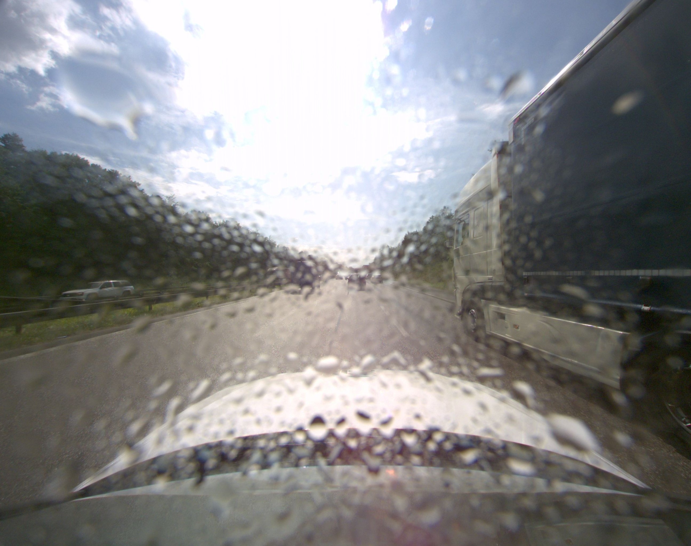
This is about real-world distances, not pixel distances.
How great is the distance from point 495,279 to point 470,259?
1144 millimetres

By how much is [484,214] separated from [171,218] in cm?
5472

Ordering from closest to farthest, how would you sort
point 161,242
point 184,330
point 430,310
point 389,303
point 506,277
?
point 506,277, point 184,330, point 430,310, point 389,303, point 161,242

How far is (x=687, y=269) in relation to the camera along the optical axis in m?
2.03

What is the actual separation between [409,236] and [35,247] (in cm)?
6880

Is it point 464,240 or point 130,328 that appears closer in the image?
point 464,240

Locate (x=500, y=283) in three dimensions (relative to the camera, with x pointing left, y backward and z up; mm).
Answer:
(-2665, -4585, -217)

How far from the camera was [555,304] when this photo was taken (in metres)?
4.35

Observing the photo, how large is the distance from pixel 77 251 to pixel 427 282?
46091mm

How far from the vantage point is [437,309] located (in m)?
10.5

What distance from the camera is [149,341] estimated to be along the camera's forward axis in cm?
610

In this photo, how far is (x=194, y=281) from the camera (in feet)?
172

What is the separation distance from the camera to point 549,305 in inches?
171

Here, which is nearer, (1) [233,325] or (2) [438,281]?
(1) [233,325]

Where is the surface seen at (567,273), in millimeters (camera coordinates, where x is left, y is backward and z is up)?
(-2684, -3192, -20)

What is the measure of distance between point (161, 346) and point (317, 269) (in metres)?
20.0

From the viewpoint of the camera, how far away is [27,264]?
89.9 ft

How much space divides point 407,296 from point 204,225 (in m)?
64.2

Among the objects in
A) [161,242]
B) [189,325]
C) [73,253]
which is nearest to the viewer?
[189,325]

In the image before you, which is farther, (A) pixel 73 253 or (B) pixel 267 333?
(A) pixel 73 253

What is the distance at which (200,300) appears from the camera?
13.9m

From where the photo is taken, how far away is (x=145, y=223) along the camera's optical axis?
142 ft

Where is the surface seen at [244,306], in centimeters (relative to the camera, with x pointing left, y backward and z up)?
(516, -1265, -169)
